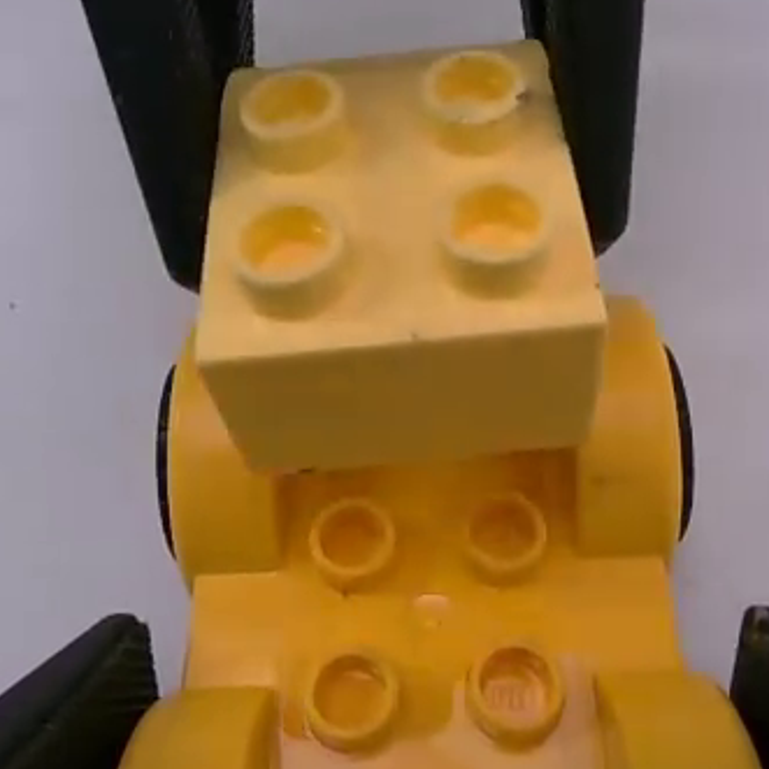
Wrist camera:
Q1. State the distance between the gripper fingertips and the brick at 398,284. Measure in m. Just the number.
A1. 0.044

